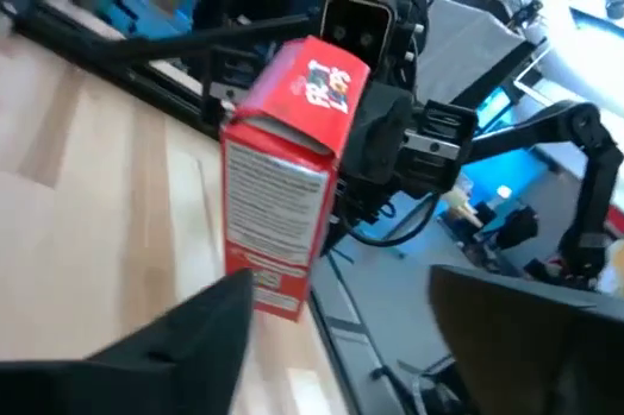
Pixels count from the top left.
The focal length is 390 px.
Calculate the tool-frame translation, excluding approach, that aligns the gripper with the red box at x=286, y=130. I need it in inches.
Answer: left by 0.6 in / up by 1.5 in
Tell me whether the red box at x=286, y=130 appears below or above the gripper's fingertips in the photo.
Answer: above
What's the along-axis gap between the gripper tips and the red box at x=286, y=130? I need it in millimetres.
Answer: 37 mm
